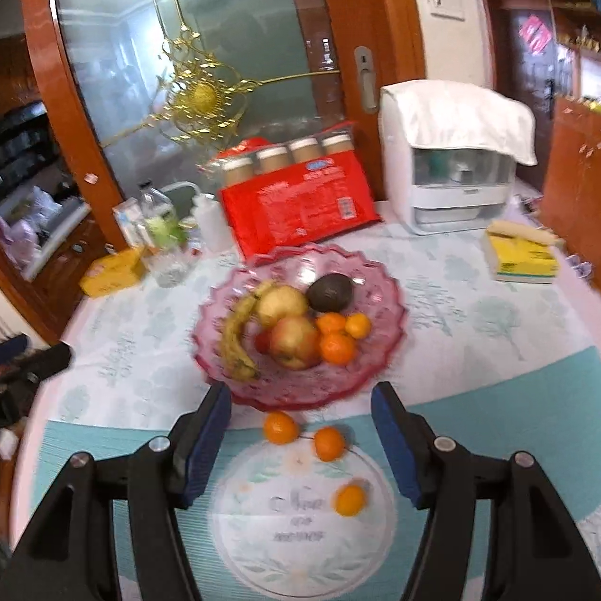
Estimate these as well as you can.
Switching this landscape shot to portrait by rotating it 90 degrees to the right, is the avocado above or below the banana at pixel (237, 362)?
below
If the gripper were lined up over the avocado but meant to reach the banana, which way should it shift in the image, left or right?
left
Viewed upside down, would the tangerine at pixel (280, 428) look lower in the photo than the apple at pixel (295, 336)?
no
